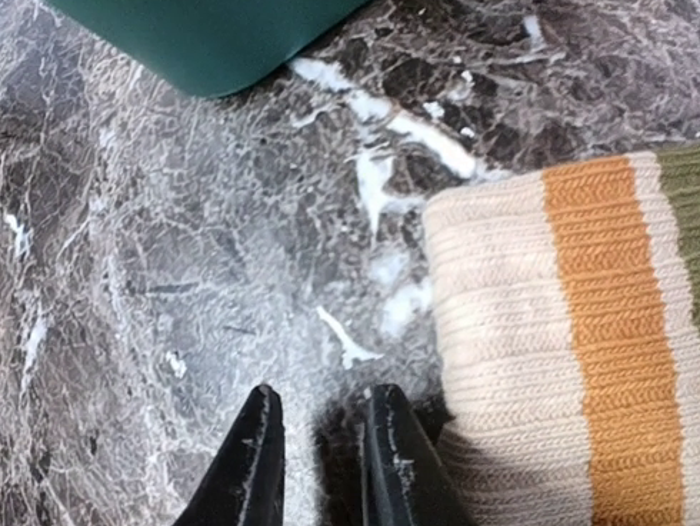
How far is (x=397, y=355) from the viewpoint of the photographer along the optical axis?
0.099 m

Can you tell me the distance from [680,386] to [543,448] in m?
0.026

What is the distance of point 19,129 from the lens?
0.582 feet

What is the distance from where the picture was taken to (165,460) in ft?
0.367

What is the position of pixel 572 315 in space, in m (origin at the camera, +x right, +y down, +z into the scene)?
(0.038, 0.009, 0.079)

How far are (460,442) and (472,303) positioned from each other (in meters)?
0.025

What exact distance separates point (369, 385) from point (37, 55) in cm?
22.1

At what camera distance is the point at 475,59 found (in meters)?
0.109

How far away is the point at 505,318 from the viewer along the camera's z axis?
0.082m

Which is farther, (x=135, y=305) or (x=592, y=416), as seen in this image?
(x=135, y=305)

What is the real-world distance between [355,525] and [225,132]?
10.5 cm

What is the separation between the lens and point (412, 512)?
5.0cm

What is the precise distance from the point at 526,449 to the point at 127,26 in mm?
117

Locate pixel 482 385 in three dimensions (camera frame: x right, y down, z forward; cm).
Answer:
(2.3, 2.1, 8.1)

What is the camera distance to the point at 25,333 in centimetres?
14.2

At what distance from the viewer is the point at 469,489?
79 millimetres

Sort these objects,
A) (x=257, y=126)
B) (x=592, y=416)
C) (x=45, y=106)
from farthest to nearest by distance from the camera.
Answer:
(x=45, y=106), (x=257, y=126), (x=592, y=416)

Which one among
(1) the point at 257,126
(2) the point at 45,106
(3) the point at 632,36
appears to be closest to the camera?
(3) the point at 632,36

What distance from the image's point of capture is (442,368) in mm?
95

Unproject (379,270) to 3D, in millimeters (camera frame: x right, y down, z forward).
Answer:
(6, 2, 105)

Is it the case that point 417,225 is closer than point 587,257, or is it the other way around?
point 587,257

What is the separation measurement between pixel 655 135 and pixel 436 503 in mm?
87

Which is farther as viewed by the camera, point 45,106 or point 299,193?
point 45,106
